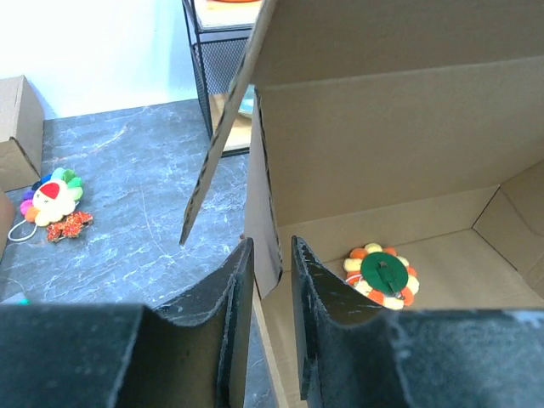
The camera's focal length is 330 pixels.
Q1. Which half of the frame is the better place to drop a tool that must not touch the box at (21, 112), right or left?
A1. right

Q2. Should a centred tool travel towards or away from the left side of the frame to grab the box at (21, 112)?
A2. towards

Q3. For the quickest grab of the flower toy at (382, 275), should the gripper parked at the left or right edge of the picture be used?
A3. right

